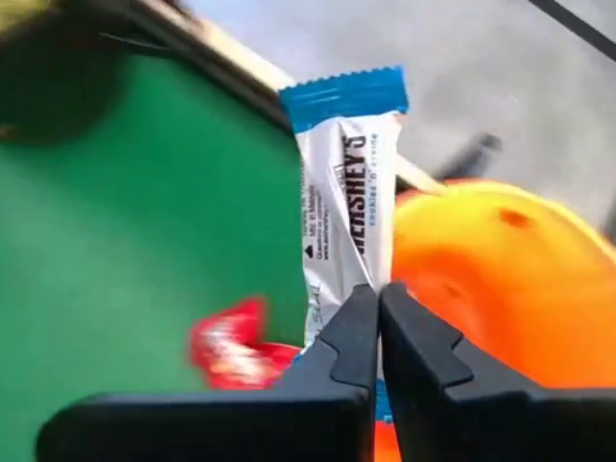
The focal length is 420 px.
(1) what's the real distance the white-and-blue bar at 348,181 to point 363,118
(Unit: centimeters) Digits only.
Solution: 1.7
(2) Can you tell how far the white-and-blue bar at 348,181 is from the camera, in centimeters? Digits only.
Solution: 11.0
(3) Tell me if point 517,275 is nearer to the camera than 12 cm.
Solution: No.
